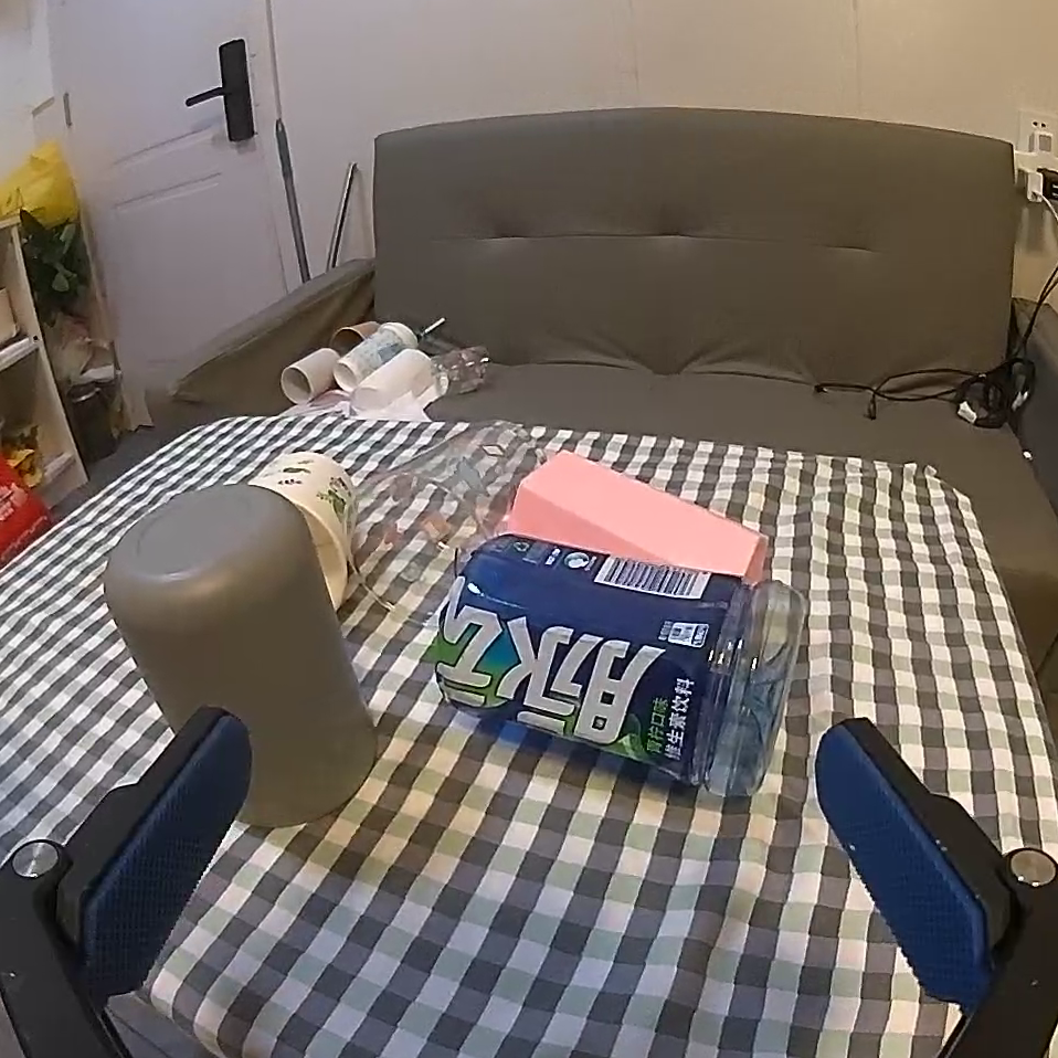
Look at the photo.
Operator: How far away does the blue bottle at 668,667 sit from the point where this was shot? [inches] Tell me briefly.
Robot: The blue bottle at 668,667 sits 7.2 inches from the camera.
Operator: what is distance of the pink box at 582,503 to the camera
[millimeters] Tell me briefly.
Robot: The pink box at 582,503 sits 267 millimeters from the camera.
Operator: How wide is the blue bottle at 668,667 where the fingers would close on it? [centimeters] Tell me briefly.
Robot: The blue bottle at 668,667 measures 5.8 centimeters across.
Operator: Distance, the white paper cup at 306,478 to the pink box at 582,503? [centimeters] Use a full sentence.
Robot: In the real scene, the white paper cup at 306,478 and the pink box at 582,503 are separated by 13.0 centimeters, point to point.
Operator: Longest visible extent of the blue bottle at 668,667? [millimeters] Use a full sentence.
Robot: Judging from the image, the blue bottle at 668,667 is about 108 millimeters long.
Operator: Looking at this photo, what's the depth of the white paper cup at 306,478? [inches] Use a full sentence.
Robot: Measured from the camera, the white paper cup at 306,478 is 11.9 inches away.
